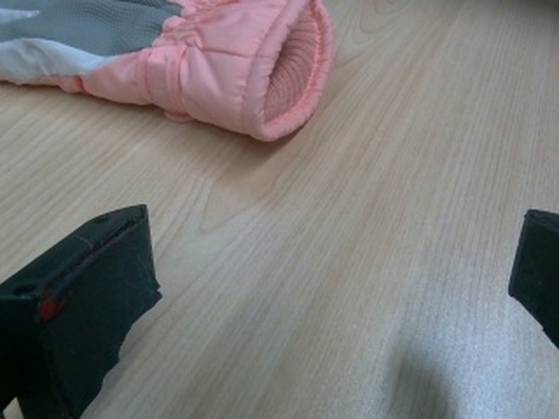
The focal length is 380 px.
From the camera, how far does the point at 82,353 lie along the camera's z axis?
0.067 m

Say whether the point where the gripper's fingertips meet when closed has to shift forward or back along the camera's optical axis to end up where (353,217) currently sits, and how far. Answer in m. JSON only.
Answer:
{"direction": "forward", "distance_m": 0.035}

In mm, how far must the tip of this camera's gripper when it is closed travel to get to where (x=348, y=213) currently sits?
39

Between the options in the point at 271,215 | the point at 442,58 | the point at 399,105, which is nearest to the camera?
the point at 271,215

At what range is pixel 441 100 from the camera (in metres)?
0.196

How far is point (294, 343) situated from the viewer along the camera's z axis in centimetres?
11.7

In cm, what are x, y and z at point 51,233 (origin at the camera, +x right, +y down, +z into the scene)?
(-8.5, 0.9, 14.4)

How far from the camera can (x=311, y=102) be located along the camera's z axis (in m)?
0.178

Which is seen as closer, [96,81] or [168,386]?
[168,386]

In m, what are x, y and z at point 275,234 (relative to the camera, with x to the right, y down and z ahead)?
(-0.001, 0.010, 0.143)

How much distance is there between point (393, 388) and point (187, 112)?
0.444 feet

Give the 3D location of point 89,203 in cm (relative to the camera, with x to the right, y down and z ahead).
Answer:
(-7.5, -0.2, 15.3)

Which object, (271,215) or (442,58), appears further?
(442,58)

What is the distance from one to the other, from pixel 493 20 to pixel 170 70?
230mm

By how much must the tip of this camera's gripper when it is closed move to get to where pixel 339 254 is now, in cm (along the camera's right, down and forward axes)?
(0.7, 0.9, 2.4)

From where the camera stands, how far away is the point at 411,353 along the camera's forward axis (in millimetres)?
115

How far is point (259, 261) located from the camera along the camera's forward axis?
0.136 m

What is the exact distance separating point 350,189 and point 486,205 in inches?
2.21

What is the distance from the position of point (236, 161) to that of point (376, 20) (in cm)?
16.0

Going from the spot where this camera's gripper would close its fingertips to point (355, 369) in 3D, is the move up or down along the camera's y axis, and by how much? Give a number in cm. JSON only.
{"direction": "down", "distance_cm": 4.0}

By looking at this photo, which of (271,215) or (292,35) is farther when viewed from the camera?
(292,35)

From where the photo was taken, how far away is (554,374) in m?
0.109

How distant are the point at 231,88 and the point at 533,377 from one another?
142 millimetres

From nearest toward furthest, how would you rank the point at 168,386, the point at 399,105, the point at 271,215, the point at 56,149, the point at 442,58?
the point at 168,386 < the point at 271,215 < the point at 56,149 < the point at 399,105 < the point at 442,58

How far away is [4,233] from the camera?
0.474ft

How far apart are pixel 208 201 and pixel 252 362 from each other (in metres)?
0.066

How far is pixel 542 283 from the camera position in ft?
0.261
